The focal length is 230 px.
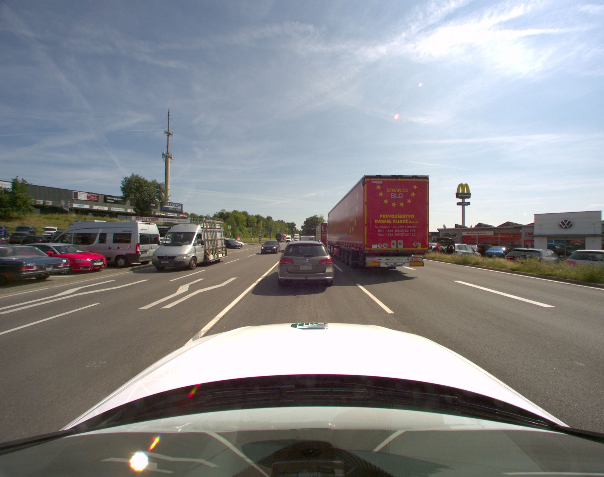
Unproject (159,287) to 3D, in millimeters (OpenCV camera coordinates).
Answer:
(-4896, 1670, 7563)

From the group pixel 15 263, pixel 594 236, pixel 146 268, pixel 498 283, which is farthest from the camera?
pixel 594 236

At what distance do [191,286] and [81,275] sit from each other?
724 cm

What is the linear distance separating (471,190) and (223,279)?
54.1 meters

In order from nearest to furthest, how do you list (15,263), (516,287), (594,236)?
(516,287), (15,263), (594,236)

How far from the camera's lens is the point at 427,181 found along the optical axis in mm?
8885

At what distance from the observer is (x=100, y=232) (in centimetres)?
1310

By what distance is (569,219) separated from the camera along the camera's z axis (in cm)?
2280

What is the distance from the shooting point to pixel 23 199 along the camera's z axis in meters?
44.7

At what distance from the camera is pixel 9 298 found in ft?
20.7

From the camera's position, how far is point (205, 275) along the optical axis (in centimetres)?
984

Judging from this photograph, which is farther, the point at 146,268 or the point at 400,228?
the point at 146,268

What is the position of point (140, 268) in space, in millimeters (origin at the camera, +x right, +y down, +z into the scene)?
(-9289, 1716, 12670)

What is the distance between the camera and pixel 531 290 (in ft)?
21.1

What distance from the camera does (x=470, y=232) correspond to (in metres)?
31.7

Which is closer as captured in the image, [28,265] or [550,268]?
[28,265]

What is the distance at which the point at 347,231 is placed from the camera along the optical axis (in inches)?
477

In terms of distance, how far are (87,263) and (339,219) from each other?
13617 millimetres

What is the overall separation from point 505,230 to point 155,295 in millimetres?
37820

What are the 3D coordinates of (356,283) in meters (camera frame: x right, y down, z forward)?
(1.69, 1.52, 7.55)

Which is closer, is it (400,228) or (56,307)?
(56,307)

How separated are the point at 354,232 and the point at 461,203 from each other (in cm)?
4685

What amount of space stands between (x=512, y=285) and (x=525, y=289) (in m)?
0.58
